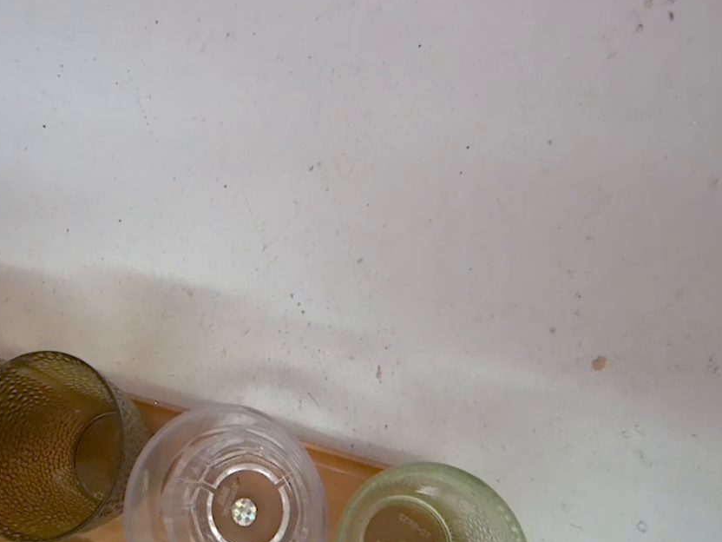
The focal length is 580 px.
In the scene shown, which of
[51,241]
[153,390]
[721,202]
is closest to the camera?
[153,390]

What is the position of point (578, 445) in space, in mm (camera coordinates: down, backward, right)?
(86, -329, 105)

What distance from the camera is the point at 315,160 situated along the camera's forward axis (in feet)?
1.22

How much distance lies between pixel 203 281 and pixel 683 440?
26.0cm

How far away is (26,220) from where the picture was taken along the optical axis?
13.78 inches

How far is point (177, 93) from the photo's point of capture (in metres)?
0.38

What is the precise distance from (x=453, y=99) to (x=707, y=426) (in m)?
0.21

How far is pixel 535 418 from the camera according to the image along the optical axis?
1.088ft

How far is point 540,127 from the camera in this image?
0.38 meters

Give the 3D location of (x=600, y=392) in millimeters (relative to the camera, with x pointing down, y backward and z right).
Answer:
(61, -338, 117)

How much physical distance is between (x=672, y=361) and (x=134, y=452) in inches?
10.77

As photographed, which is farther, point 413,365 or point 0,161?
point 0,161

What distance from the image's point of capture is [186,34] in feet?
1.30

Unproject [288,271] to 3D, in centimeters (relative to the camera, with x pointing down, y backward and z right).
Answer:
(0.1, -34.9, -4.6)

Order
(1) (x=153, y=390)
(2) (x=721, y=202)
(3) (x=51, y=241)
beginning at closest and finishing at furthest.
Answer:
(1) (x=153, y=390) → (3) (x=51, y=241) → (2) (x=721, y=202)

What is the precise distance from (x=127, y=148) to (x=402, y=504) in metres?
0.26

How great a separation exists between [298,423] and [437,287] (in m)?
0.11

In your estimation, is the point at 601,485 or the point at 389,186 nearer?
the point at 601,485

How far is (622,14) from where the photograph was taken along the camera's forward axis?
40.7 cm

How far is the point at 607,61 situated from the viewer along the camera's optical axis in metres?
0.40

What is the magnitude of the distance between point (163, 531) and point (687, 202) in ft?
1.04

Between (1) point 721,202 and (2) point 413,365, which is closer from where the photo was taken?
(2) point 413,365

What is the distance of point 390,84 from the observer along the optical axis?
389 millimetres
